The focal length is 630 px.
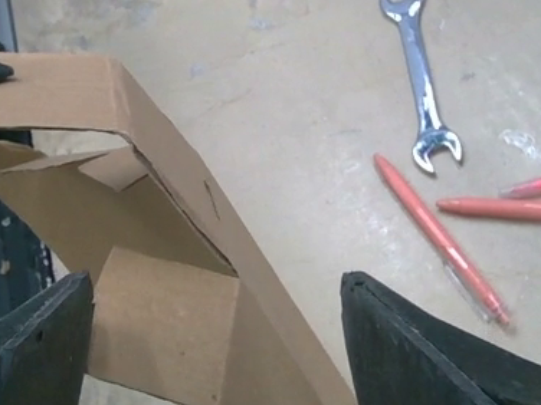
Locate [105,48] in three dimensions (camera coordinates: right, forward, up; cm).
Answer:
(-16.7, 61.2, 15.6)

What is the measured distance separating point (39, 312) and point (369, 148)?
0.38 m

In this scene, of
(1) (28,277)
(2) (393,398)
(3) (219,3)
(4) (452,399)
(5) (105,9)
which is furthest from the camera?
(5) (105,9)

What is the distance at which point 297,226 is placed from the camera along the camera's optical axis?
46.7cm

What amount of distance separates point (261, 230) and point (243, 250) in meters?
0.27

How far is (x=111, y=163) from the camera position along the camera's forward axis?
0.592 ft

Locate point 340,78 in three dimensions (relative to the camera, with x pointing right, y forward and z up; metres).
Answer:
(0.055, 0.502, 0.100)

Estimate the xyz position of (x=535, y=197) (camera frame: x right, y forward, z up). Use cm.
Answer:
(17.0, 41.6, 0.4)

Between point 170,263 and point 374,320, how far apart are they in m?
0.08

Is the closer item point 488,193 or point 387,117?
point 488,193

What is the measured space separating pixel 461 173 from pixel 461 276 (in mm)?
74

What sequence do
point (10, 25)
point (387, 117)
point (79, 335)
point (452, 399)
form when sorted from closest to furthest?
point (452, 399) < point (79, 335) < point (387, 117) < point (10, 25)

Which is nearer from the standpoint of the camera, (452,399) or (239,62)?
(452,399)

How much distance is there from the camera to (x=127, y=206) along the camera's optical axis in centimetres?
18.2

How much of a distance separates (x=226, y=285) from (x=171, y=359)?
0.096ft

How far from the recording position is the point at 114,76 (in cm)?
19.7

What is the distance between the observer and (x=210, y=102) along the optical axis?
0.54 m

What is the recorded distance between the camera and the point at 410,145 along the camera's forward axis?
0.46 m

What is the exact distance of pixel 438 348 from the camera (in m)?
0.10

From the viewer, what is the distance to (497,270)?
0.41 metres

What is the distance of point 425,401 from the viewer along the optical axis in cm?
9.1

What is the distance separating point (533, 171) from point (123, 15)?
41.7 centimetres

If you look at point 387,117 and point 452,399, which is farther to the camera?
point 387,117
